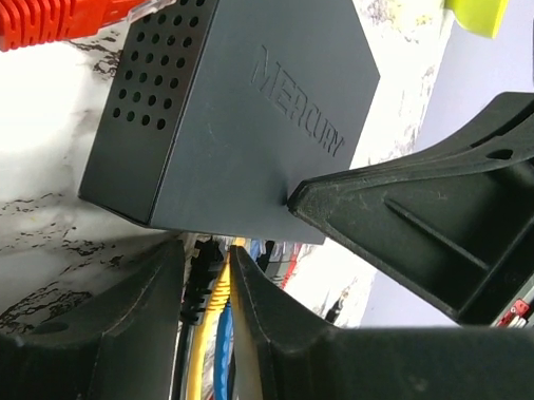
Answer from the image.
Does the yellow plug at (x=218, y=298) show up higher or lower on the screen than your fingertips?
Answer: lower
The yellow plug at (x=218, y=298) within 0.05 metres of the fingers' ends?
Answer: yes
